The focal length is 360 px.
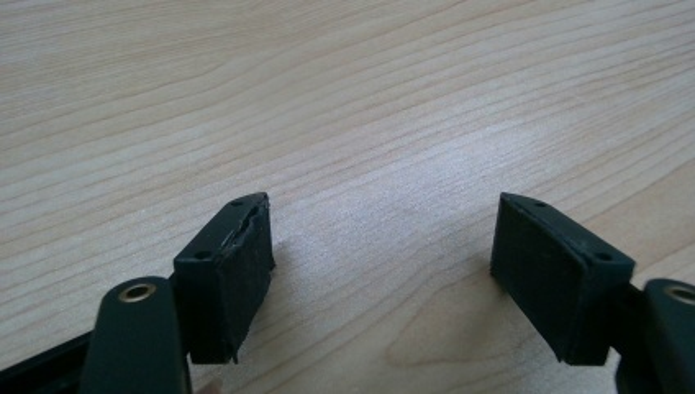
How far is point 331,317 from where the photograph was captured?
9.7 cm

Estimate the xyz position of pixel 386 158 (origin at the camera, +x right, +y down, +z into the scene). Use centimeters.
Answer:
(1.4, -1.3, 12.4)

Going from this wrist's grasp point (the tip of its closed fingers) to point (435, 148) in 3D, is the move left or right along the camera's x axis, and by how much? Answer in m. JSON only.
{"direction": "right", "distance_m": 0.021}

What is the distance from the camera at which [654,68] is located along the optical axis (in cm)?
14.8

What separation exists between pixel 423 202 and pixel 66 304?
0.355 ft

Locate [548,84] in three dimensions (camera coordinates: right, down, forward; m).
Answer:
(0.082, -0.045, 0.143)

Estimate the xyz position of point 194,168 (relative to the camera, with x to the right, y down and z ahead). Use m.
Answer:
(-0.052, -0.010, 0.121)

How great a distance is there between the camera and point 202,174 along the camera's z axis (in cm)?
12.0

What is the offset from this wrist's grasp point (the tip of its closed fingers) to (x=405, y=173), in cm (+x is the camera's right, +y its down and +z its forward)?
(1.0, -1.5, 0.9)

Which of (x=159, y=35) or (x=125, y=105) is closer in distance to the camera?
(x=125, y=105)

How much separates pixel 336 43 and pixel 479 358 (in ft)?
0.431

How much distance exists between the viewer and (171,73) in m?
0.145

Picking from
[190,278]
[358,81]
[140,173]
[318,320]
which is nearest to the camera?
[190,278]

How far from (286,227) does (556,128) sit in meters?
0.105

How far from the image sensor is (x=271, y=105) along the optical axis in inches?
5.36

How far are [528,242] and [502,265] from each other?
0.015 metres

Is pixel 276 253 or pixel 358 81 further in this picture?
pixel 358 81

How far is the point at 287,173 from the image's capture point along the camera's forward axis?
121mm

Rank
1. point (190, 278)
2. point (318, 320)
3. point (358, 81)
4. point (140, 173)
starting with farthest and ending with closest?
point (358, 81) > point (140, 173) > point (318, 320) > point (190, 278)

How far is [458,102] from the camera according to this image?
5.41 inches

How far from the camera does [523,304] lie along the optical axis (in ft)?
0.256

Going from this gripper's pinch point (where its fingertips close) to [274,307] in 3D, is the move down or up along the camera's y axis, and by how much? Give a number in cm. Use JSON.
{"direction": "down", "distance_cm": 2.4}

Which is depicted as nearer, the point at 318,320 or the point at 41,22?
the point at 318,320

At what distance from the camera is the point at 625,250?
10.7cm

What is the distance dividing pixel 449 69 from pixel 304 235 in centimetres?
9.3

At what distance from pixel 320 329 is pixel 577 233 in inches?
2.56

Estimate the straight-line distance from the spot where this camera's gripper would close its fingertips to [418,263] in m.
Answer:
0.019
